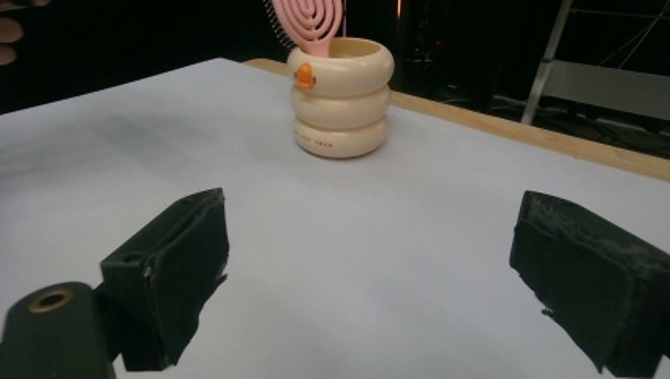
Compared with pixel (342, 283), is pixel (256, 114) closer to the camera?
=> No.
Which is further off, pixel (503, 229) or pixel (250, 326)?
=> Pixel (503, 229).
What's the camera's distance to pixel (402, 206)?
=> 11.3 inches.
